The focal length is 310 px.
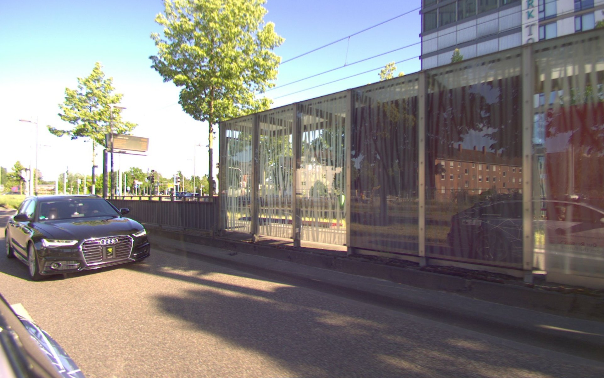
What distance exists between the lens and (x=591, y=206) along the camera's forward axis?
3374 millimetres

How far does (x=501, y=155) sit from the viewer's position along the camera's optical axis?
152 inches

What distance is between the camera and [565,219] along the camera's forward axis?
11.5 ft

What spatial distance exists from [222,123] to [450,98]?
249 inches

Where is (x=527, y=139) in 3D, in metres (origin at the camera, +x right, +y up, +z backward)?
(2.70, 0.55, -3.69)

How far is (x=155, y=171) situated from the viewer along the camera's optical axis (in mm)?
32161

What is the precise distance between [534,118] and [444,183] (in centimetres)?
123

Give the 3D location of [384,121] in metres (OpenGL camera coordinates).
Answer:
(1.36, 1.01, -4.86)

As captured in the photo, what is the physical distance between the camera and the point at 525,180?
359cm

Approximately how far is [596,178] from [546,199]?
479 mm

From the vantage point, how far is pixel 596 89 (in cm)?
331

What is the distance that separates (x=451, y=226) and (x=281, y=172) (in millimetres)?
3211

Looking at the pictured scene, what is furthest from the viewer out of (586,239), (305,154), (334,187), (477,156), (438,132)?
(305,154)

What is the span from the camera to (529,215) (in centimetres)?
357

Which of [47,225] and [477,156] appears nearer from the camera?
[477,156]

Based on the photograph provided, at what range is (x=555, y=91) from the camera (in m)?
3.53

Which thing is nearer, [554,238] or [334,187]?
[554,238]

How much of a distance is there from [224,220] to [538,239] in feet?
19.6

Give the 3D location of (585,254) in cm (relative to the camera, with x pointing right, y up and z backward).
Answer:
(310, -69, -337)

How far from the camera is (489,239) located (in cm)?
399

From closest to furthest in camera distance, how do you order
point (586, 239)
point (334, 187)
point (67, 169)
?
point (586, 239), point (334, 187), point (67, 169)

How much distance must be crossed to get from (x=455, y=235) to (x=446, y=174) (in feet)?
2.66
